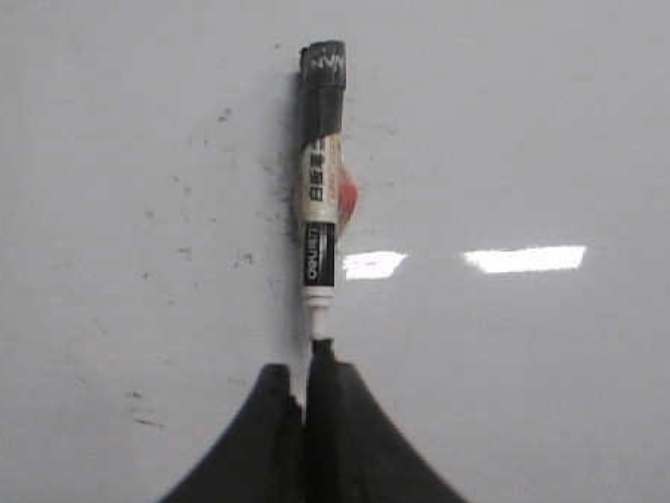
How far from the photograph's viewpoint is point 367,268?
13.50 inches

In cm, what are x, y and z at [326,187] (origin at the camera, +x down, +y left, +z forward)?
(-2.8, 0.4, 31.7)

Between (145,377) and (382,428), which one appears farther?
(145,377)

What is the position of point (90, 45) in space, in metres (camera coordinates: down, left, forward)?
(-0.098, 0.116, 0.341)

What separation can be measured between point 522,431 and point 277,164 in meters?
0.170

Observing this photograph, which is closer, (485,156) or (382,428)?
(382,428)

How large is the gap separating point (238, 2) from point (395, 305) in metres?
0.163

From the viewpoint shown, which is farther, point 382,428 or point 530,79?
point 530,79

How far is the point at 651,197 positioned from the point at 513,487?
6.01 inches

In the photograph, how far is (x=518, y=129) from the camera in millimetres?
355

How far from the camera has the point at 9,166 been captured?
33.5 cm

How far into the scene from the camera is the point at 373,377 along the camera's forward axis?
345 millimetres

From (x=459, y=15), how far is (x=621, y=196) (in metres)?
0.117

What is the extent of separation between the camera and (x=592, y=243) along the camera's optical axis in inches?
13.89

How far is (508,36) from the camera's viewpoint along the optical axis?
0.358 meters

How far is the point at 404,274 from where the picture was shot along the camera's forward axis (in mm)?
345

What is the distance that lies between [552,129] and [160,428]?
0.770 ft

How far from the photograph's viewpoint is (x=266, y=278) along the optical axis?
338mm

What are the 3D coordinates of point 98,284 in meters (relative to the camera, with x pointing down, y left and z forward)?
(0.015, 0.110, 0.334)

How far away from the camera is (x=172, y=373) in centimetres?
33.5

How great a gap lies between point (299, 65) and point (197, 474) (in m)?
0.286
